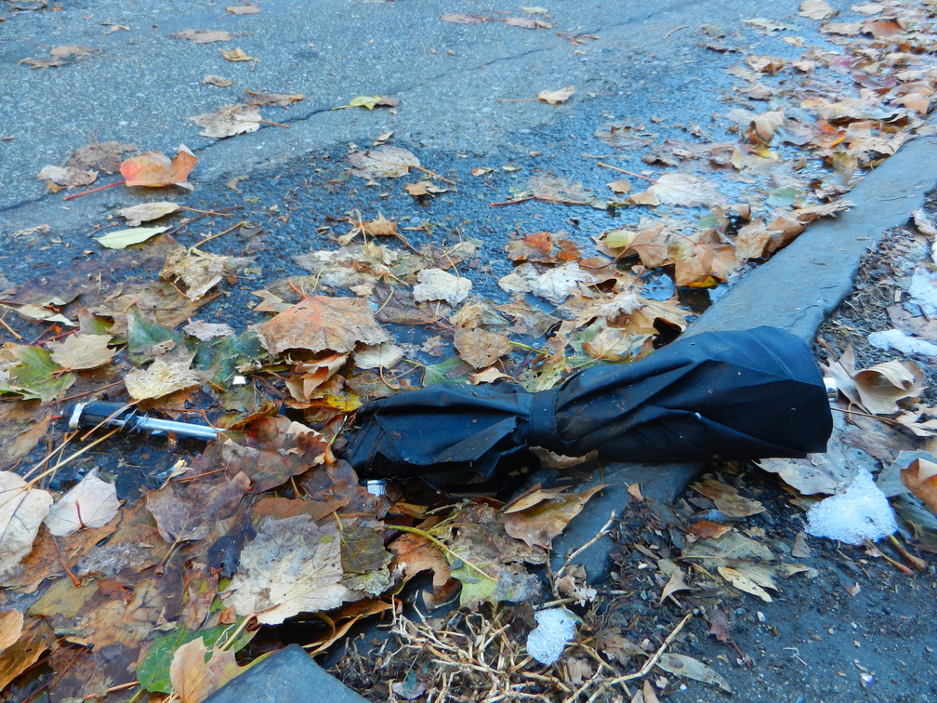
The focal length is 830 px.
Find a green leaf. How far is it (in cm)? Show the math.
Location: (167, 650)
Opposite edges: (137, 675), (241, 620)
Span in the image = sqrt((241 - 137)^2 + (675 - 620)^2) = 118 px
Actual span: about 7.0 cm
Distance = focal length * actual span / span in the image = 830 * 7.0 / 118 = 49.2 cm
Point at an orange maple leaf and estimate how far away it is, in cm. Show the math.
Location: (159, 168)
Opposite edges: (120, 171), (194, 165)
Span in the image = sqrt((194 - 120)^2 + (171 - 165)^2) = 74 px
Actual span: about 8.1 cm
Distance = focal length * actual span / span in the image = 830 * 8.1 / 74 = 90.9 cm
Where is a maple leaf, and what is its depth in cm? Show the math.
Location: (289, 571)
Opposite edges: (226, 599), (340, 549)
Span in the image = sqrt((340 - 226)^2 + (599 - 549)^2) = 124 px
Actual span: about 8.0 cm
Distance = focal length * actual span / span in the image = 830 * 8.0 / 124 = 53.5 cm
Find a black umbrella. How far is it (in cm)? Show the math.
Location: (612, 414)
Opposite edges: (349, 447), (825, 391)
Span in the image = sqrt((825 - 349)^2 + (447 - 391)^2) = 479 px
Actual span: about 32.8 cm
Distance = focal length * actual span / span in the image = 830 * 32.8 / 479 = 56.8 cm
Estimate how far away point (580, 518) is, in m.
0.55
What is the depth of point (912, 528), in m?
0.56
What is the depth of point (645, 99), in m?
1.19
